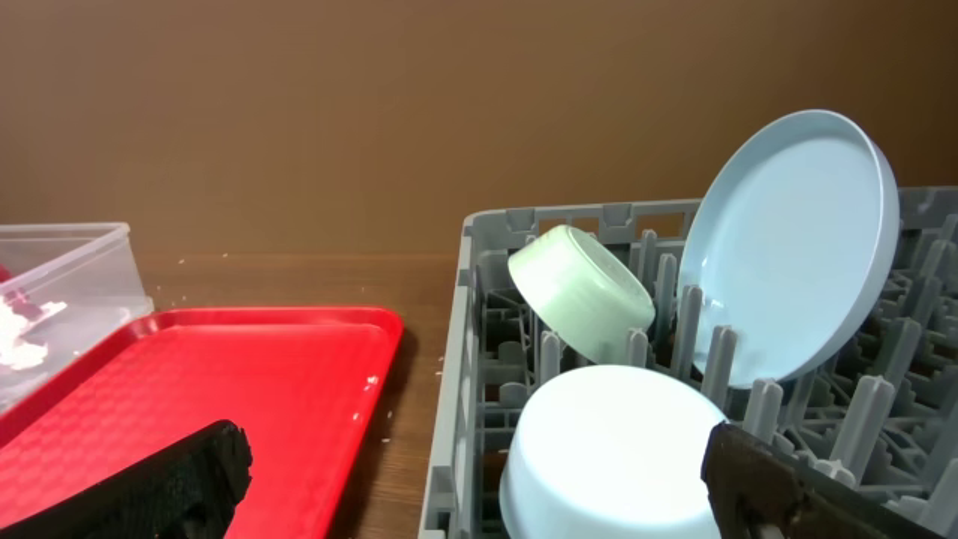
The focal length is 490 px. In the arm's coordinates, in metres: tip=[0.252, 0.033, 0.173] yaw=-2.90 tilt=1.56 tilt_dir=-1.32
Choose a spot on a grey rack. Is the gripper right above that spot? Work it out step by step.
Grey rack: pixel (862, 418)
Going straight down, the gripper lands: below the image
Error right in the image ≈ 0.194 m
Error up in the image ≈ 0.124 m
Image right, in the arm's axes = (cos(yaw), sin(yaw)) = (cos(-2.90), sin(-2.90)) = (-0.971, -0.239)
Image up, in the arm's axes = (-sin(yaw), cos(yaw)) = (0.239, -0.971)
Move = error right × image right + error up × image up = 0.194 × (-0.971, -0.239) + 0.124 × (0.239, -0.971) = (-0.159, -0.167) m
Target = tip + move = (0.252, 0.033) + (-0.159, -0.167) = (0.093, -0.134) m
Length of the move = √((-0.159)² + (-0.167)²) = 0.231 m
Lined up (within 0.02 m)? 0.231 ≥ 0.02, so no
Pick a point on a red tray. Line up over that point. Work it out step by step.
Red tray: pixel (274, 369)
Going straight down, the gripper lands: below the image
Error right in the image ≈ -0.194 m
Error up in the image ≈ 0.280 m
Image right, in the arm's axes = (cos(yaw), sin(yaw)) = (cos(-2.90), sin(-2.90)) = (-0.971, -0.239)
Image up, in the arm's axes = (-sin(yaw), cos(yaw)) = (0.239, -0.971)
Move = error right × image right + error up × image up = -0.194 × (-0.971, -0.239) + 0.280 × (0.239, -0.971) = (0.255, -0.226) m
Target = tip + move = (0.252, 0.033) + (0.255, -0.226) = (0.507, -0.193) m
Length of the move = √(0.255² + (-0.226)²) = 0.341 m
Lined up already (within 0.02 m)? 0.341 ≥ 0.02, so no
